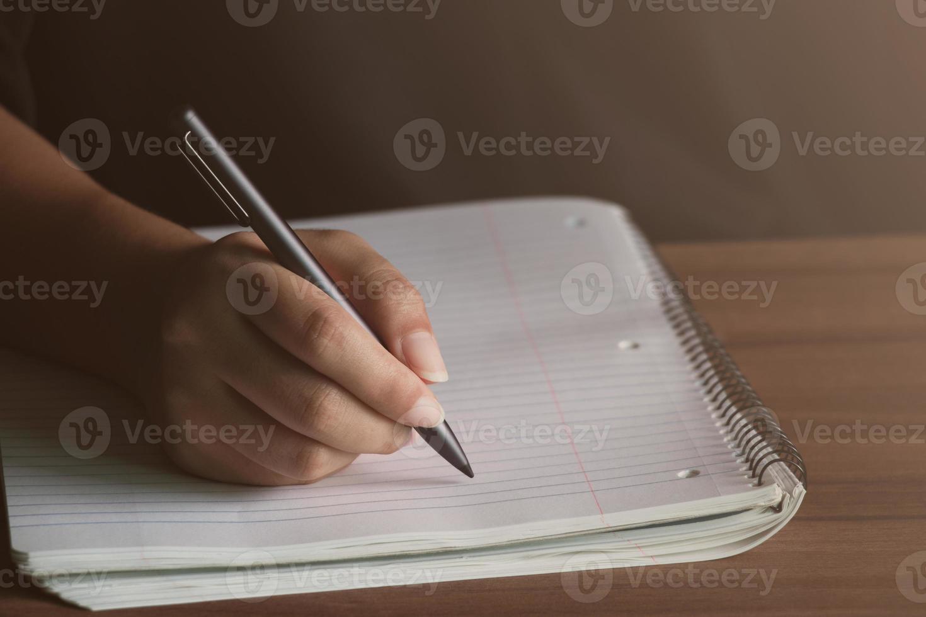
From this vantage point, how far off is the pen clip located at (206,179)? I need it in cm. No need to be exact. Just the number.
41
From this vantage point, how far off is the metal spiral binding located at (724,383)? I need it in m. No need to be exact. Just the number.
0.45
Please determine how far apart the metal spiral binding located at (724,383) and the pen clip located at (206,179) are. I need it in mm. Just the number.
191
